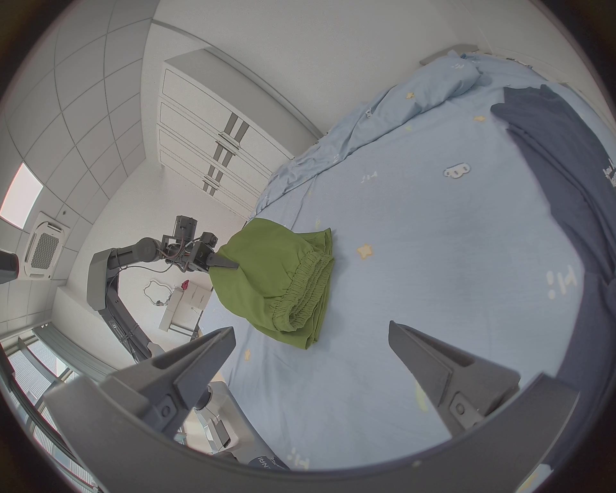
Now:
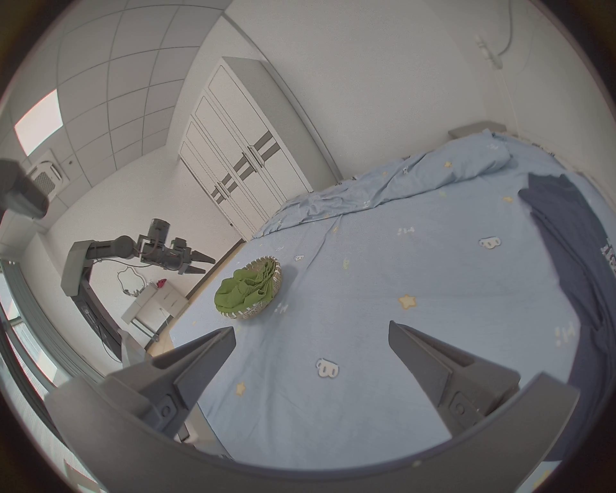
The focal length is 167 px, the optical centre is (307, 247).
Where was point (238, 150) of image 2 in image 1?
[211, 140]
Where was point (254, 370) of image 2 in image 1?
[254, 336]
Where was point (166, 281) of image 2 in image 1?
[188, 282]
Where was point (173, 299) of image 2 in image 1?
[200, 296]
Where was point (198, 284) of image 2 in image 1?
hidden
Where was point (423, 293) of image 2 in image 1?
[381, 240]
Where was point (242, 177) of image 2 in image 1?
[224, 164]
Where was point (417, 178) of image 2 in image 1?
[381, 118]
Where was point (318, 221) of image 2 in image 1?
[298, 188]
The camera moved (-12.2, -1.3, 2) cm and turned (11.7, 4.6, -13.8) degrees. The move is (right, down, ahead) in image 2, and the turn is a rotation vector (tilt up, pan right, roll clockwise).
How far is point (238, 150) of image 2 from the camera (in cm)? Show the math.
In image 1: (211, 140)
Lens distortion: too large to triangulate
Depth by eye ≈ 146.1 cm
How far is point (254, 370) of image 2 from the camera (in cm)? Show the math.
In image 1: (254, 336)
Lens distortion: too large to triangulate
Depth by eye ≈ 33.8 cm
